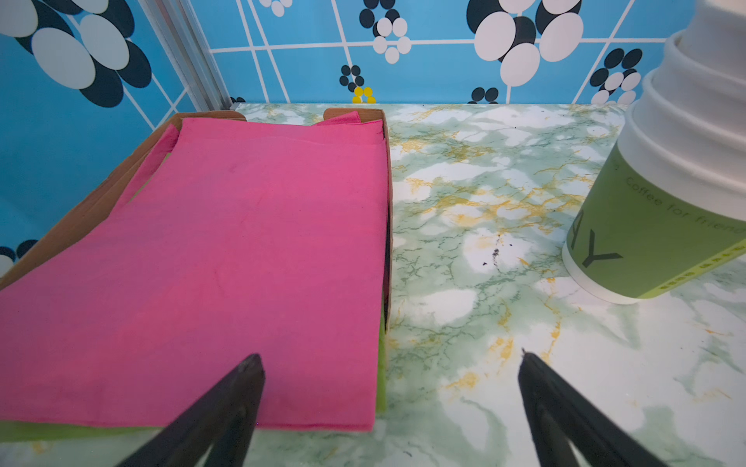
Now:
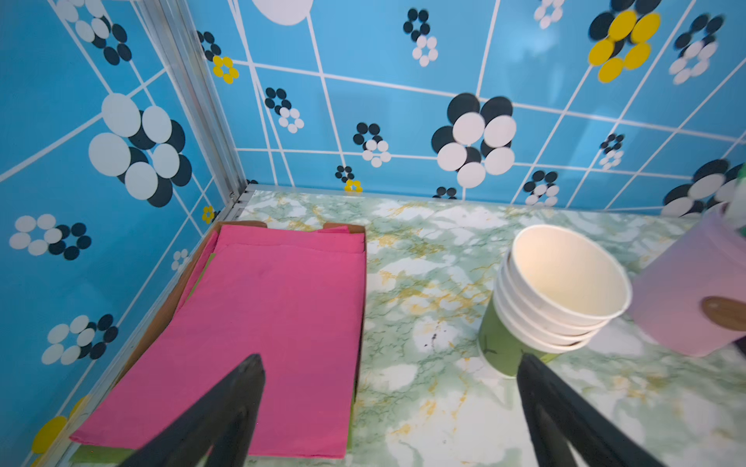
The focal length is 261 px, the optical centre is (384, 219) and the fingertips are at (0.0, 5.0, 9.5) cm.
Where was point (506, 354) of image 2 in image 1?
[640, 256]
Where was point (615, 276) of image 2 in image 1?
out of view
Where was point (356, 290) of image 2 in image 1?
[375, 186]
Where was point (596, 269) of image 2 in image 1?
out of view
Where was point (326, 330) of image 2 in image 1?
[334, 234]
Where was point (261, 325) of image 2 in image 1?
[231, 229]
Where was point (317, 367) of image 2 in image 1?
[320, 281]
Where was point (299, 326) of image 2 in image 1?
[291, 230]
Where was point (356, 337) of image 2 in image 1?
[381, 244]
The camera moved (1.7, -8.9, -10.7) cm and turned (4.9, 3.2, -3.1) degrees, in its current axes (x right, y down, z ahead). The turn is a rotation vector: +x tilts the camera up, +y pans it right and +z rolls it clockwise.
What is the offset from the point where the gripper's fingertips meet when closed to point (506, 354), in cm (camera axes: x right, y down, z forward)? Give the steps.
Same point in image 1: (640, 256)
Lens distortion: small
Corrected for the turn = (640, 256) rotated by (-4.9, -3.2, 3.1) degrees = (614, 290)
Parallax in x = 614 - 506 = 108 px
Pixels from centre = 614 - 384 = 230 px
Depth = (focal length × move right - pixels from centre × move ahead) / parallax = (261 × 1.7 - 230 × (-10.7)) / 108 = (443.7 - (-2461)) / 108 = 2904.7 / 108 = 26.9 cm
Right of the camera ≈ 12.5 cm
Down from the camera ≈ 13.0 cm
Offset = (right, down, depth) - fingertips = (12.5, 13.0, 26.9) - (0.0, 5.0, 9.5) = (12.5, 8.0, 17.4) cm
Is that point where the fingertips would close? no
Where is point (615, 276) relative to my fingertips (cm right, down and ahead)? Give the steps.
Same point in image 1: out of view, so can't triangulate
Estimated depth ≈ 21.5 cm
Right of the camera ≈ 19.0 cm
Down from the camera ≈ 4.4 cm
Offset = (right, down, depth) - fingertips = (19.0, 4.4, 21.5) - (0.0, 5.0, 9.5) = (19.0, -0.6, 12.0) cm
Is that point where the fingertips would close? no
